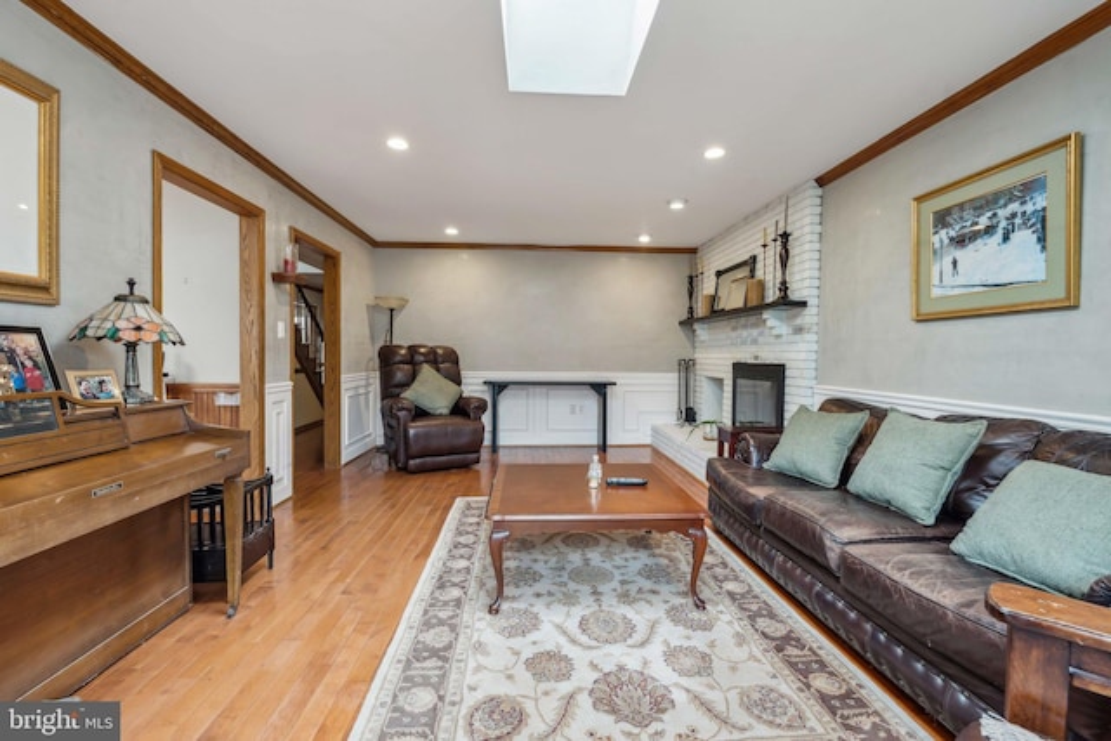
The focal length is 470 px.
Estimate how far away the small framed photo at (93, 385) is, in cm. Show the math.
Edge pixels: (68, 385), (120, 384)
Real size ≈ 20.8 cm
Size in the image = √((120 - 68)² + (385 - 384)²) = 52 px
Depth = focal length · real size / size in the image = 470 · 20.8 / 52 = 188.0 cm
